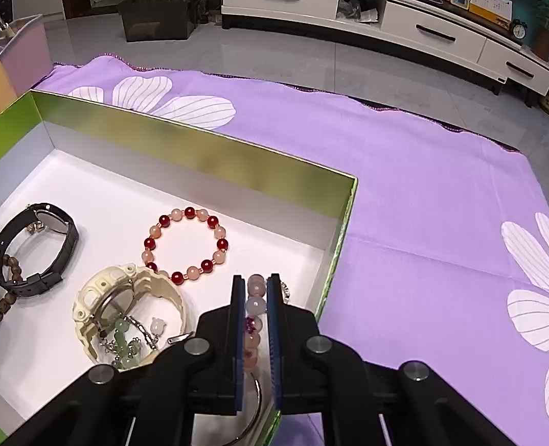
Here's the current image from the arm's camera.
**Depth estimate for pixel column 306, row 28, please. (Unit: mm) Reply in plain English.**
It's roughly 1432mm from the lens.

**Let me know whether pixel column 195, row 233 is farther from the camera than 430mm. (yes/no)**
no

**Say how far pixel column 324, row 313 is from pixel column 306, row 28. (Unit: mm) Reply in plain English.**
That's roughly 1652mm.

